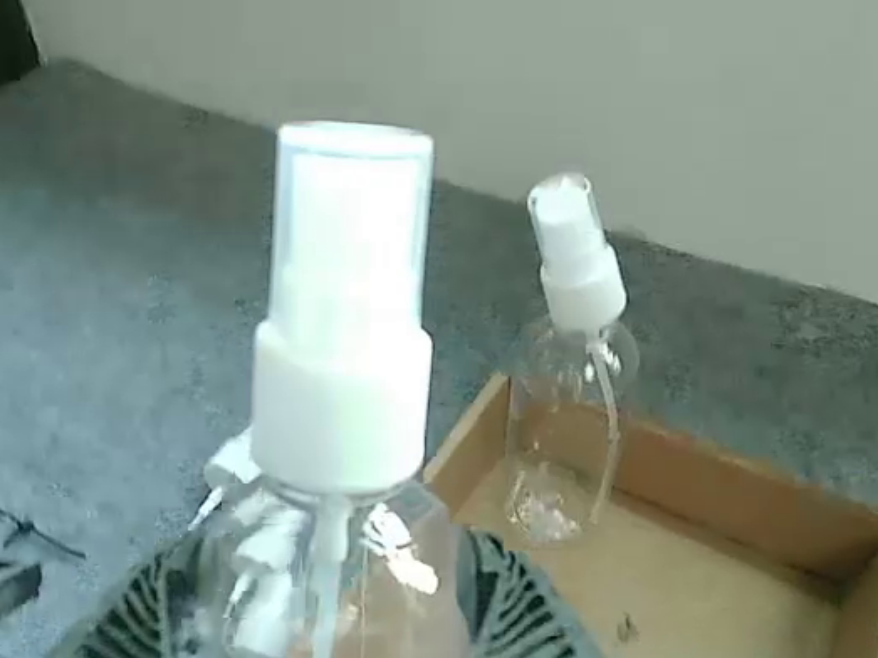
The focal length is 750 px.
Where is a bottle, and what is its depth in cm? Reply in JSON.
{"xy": [574, 370], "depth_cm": 23.9}
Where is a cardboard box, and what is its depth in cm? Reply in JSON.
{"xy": [724, 579], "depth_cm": 28.0}
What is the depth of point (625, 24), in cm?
35.6
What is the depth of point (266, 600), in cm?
9.8
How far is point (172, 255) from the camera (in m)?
0.44
